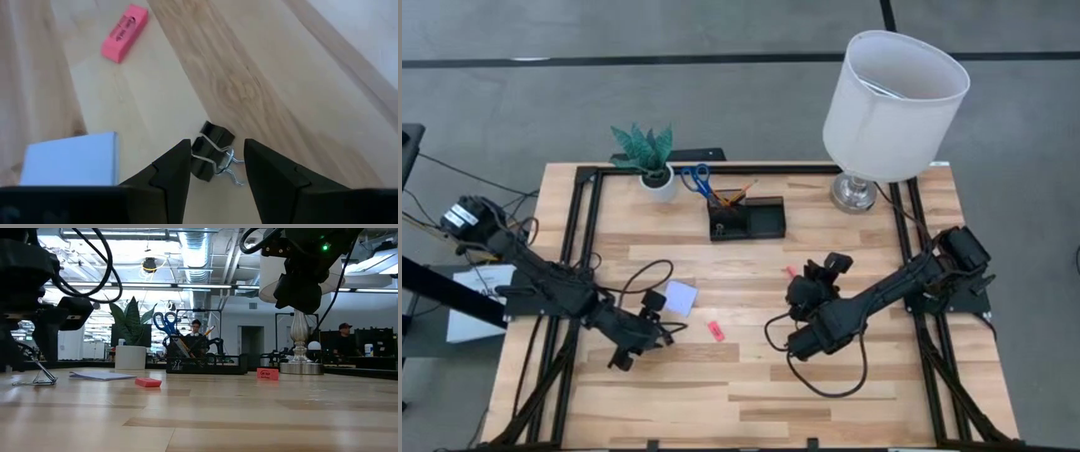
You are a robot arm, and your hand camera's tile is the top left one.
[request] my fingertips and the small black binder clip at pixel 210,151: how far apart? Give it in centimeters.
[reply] 1.0
